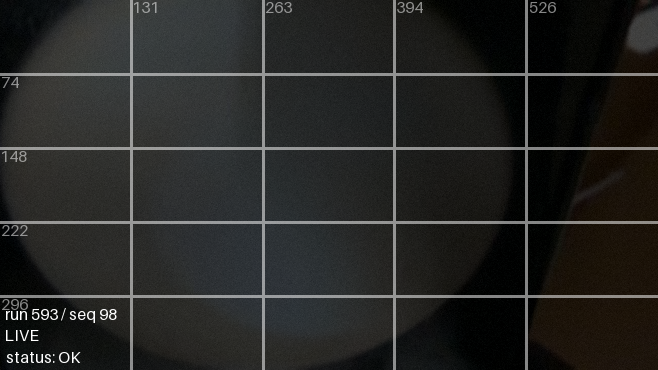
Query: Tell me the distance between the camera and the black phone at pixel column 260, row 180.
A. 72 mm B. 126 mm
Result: A
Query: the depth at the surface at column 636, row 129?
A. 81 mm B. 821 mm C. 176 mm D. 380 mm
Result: B
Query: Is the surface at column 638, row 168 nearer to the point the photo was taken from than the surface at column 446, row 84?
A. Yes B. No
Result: B
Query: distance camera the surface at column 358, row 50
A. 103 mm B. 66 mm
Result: B
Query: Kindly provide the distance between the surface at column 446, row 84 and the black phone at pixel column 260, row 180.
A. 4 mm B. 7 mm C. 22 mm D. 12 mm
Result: C
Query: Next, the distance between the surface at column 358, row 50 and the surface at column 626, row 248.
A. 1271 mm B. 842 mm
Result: B
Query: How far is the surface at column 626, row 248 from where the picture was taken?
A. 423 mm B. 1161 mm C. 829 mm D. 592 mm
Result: C
